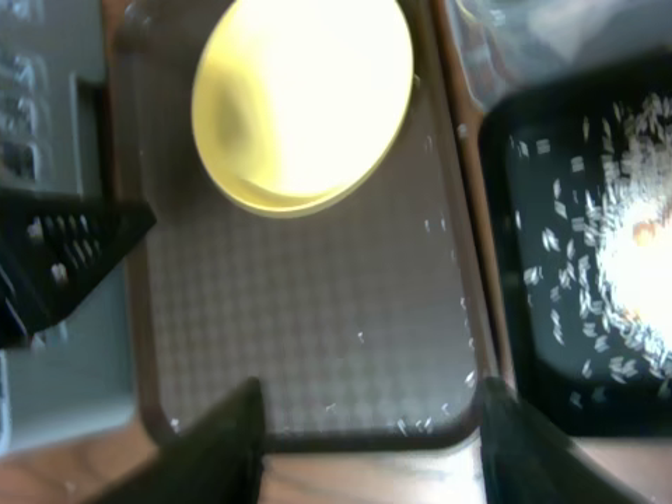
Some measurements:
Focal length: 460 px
Looking at the picture, is the black tray near [541, 114] down or up from the brown tray near [322, 303]? Just say which.
Answer:
Up.
Toward the black tray near [541, 114]: must the brown tray near [322, 303] shift left or right in the frame?
Answer:
Right.
i'm wondering: would 13 inches forward leave the fingertips short of the black tray near [541, 114]? (yes/no)
Answer:
No.
